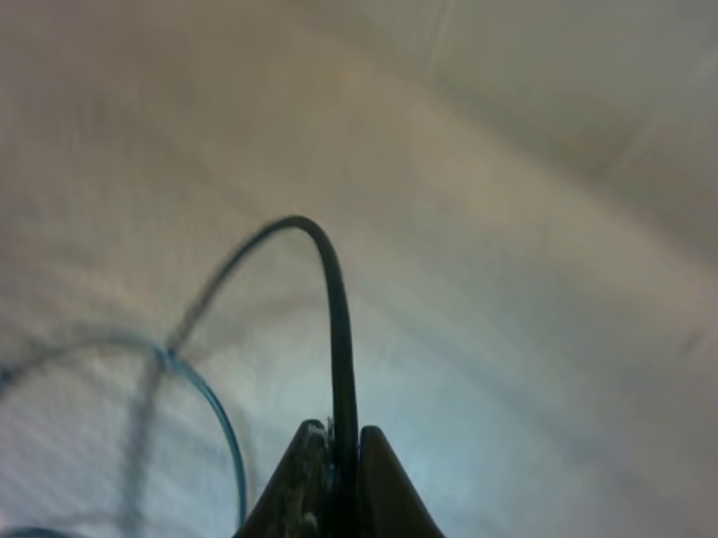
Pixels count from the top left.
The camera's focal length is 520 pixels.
distance between the surface at 147,433 and the surface at 545,327: 232mm
the surface at 599,456 distance to camera: 285mm
the surface at 147,433 camera distance: 269mm
